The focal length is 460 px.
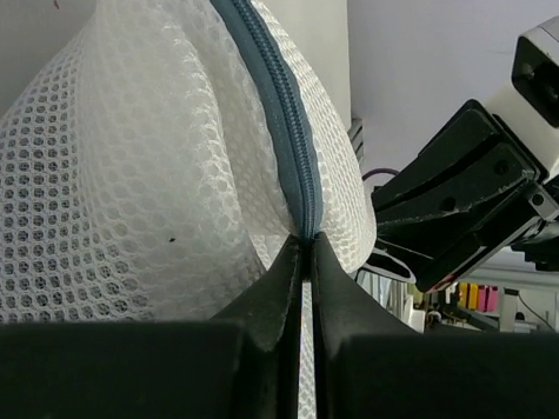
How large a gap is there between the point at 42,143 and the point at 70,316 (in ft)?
0.157

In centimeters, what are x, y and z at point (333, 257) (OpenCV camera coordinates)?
(1.4, 1.2, 12.2)

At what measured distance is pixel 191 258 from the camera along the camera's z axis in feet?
0.395

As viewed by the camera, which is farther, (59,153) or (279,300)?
(59,153)

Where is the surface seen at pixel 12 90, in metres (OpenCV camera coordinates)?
(-0.105, -0.047, 0.184)

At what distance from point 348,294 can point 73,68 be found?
103 millimetres

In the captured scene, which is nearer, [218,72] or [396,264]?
[218,72]

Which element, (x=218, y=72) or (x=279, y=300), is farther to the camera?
(x=218, y=72)

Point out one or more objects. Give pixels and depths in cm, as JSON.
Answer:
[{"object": "grey-blue zipper", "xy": [267, 53], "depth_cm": 11.9}]

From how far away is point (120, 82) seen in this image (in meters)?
0.119

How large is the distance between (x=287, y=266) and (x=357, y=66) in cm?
72.2

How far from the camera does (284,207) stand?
135 mm

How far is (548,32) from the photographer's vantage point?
21.2 centimetres

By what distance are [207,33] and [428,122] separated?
0.719m

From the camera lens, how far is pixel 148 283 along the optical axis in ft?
0.402

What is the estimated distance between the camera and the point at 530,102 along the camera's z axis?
0.788ft

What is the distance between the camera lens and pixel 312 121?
134mm

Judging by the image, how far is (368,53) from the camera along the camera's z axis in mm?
758
